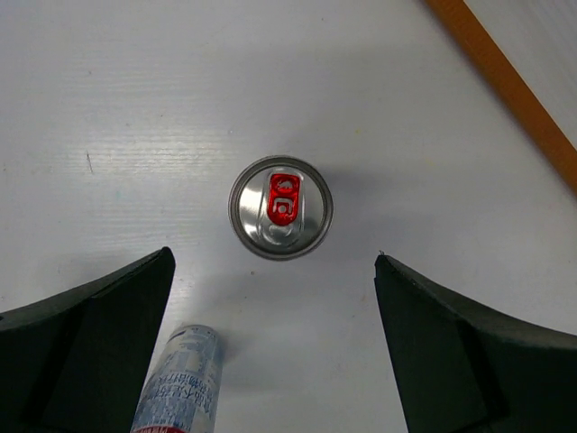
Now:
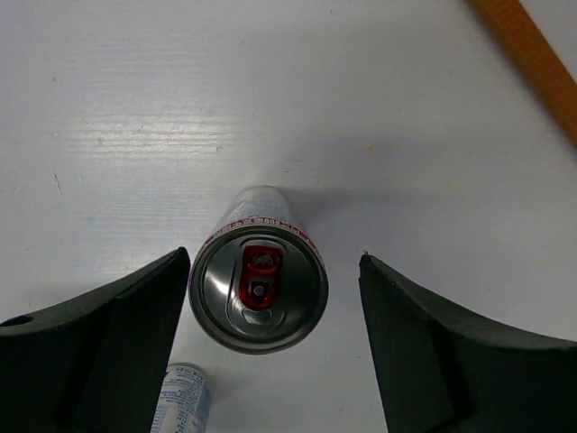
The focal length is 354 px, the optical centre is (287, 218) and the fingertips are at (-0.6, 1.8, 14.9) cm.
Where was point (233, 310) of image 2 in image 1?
[262, 226]
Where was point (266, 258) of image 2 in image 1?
[287, 184]
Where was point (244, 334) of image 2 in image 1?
[270, 244]
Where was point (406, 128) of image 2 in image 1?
[388, 117]
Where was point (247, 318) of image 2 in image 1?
[272, 233]
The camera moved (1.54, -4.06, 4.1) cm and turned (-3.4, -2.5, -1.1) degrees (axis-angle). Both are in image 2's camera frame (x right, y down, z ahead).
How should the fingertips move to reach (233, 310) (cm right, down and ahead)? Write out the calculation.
Same point in image 1: (262, 226)
Lens distortion: small
Without the rotation = (262, 226) rotated by (3.4, 2.5, 1.1) degrees = (278, 205)
Shift in y = 205 - 310 = -105 px
Pixels from centre = 205 - 218 = -13 px
Depth = (focal length * move down - pixels from centre * move ahead) / shift = (354 * (-4.06) - (-13) * 4.1) / (-105) = (-1437.24 - (-53.3)) / (-105) = -1383.94 / (-105) = 13.2 cm
Right of the camera = (x - centre x) * depth / focal length = (233 - 287) * 13.2 / 354 = -2.0 cm
Down from the camera = (y - centre y) * depth / focal length = (310 - 218) * 13.2 / 354 = 3.4 cm
From the fingertips = (right, down, depth) - fingertips = (-2.0, 3.4, 13.2) - (-0.6, 1.8, 14.9) = (-1.4, 1.6, -1.7) cm
If I closed now, would that point be between the fingertips? yes
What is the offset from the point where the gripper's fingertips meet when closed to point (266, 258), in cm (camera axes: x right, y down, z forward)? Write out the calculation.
Same point in image 1: (287, 184)
Lens distortion: small
Without the rotation = (287, 184) rotated by (3.4, 2.5, 1.1) degrees = (303, 163)
Shift in y = 163 - 258 = -95 px
Pixels from centre = 163 - 218 = -55 px
Depth = (focal length * move down - pixels from centre * move ahead) / shift = (354 * (-4.06) - (-55) * 4.1) / (-95) = (-1437.24 - (-225.5)) / (-95) = -1211.74 / (-95) = 12.8 cm
Right of the camera = (x - centre x) * depth / focal length = (266 - 287) * 12.8 / 354 = -0.8 cm
Down from the camera = (y - centre y) * depth / focal length = (258 - 218) * 12.8 / 354 = 1.4 cm
From the fingertips = (right, down, depth) - fingertips = (-0.8, 1.4, 12.8) - (-0.6, 1.8, 14.9) = (-0.2, -0.4, -2.1) cm
If I closed now, would that point be between the fingertips? no
